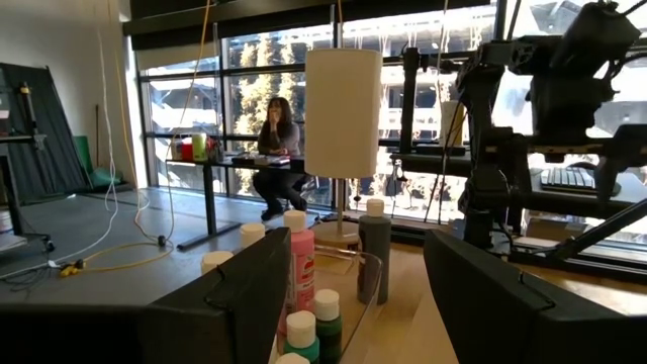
* **the bottle near 374,222 lateral position vs fingertips:** 6cm to the right
